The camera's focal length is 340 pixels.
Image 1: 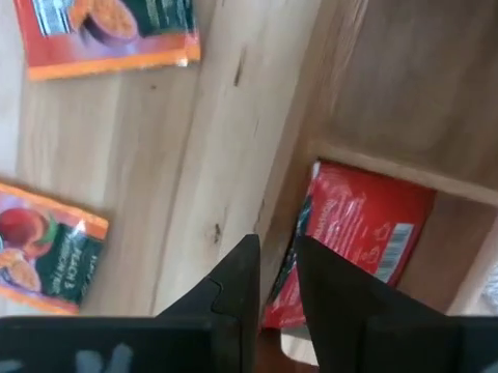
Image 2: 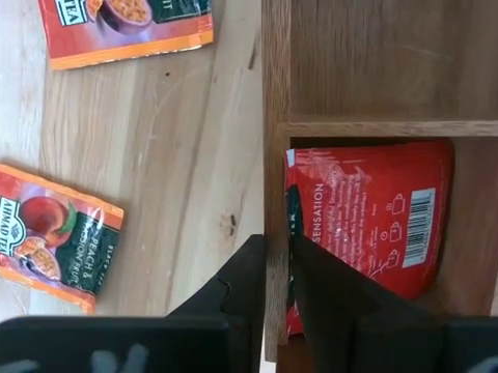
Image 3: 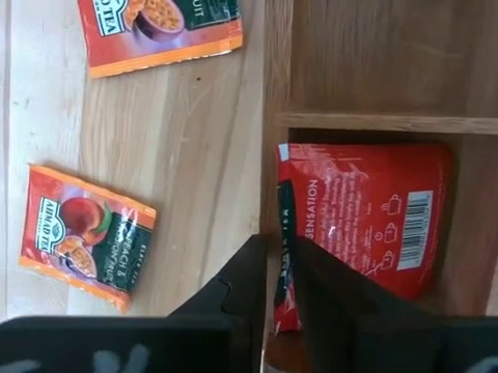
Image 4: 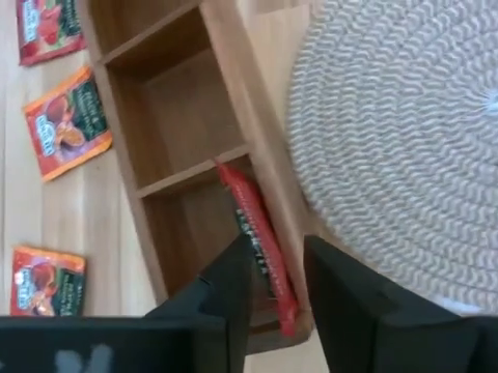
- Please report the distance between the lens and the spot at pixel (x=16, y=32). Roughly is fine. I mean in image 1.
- 6 inches
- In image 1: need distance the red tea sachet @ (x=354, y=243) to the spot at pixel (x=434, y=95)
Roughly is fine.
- 3 inches
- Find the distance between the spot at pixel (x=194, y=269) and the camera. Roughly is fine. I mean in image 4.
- 8 inches
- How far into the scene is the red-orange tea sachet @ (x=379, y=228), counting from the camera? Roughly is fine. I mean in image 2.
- 5 inches
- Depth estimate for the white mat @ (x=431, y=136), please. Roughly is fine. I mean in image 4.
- 6 inches
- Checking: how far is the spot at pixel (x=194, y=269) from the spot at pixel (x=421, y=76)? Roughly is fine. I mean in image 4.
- 6 inches
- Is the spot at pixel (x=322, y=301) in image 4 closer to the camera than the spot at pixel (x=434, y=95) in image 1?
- Yep
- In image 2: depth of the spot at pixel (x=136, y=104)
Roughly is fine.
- 6 inches
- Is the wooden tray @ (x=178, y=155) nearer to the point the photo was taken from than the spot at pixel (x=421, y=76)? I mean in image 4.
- Nope
